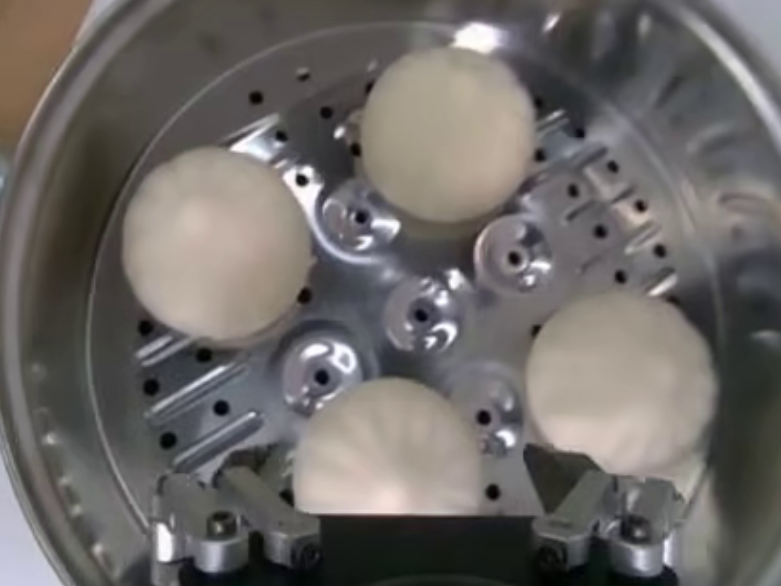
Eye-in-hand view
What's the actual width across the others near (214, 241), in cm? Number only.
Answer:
7.1
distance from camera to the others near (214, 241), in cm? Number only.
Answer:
22.6
